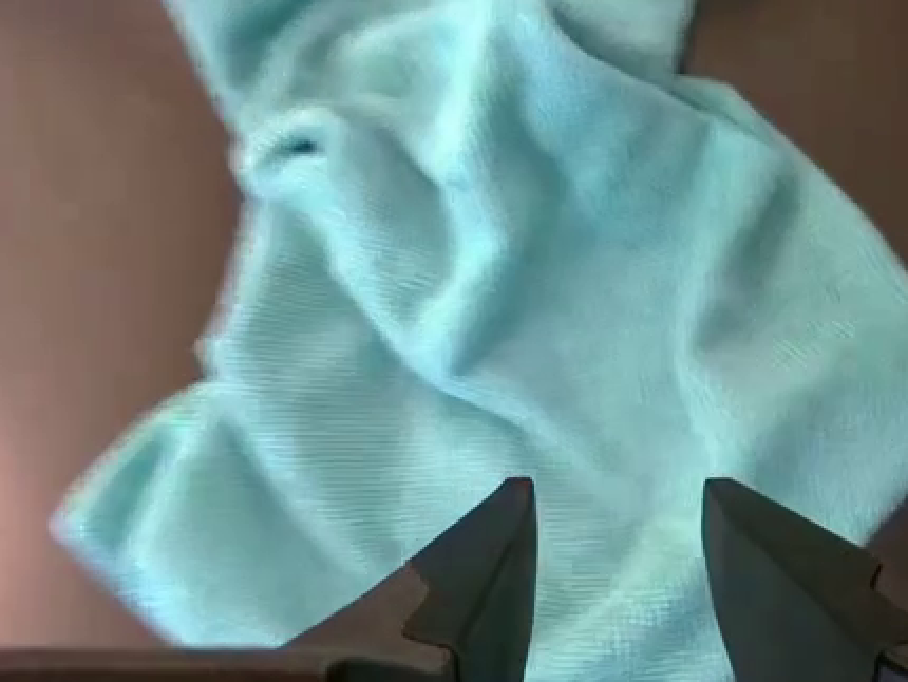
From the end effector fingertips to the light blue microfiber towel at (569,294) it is 0.080 m.
